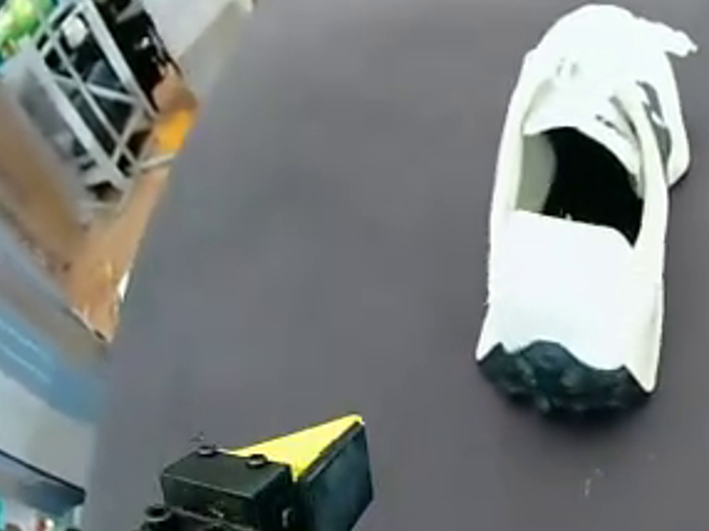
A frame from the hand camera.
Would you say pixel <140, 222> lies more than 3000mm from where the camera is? No.
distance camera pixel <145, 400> 350mm.
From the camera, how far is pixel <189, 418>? 327mm.
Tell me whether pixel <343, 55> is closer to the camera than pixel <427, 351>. No.
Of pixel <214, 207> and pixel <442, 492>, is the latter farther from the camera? No.
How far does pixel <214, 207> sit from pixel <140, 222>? 1576mm.
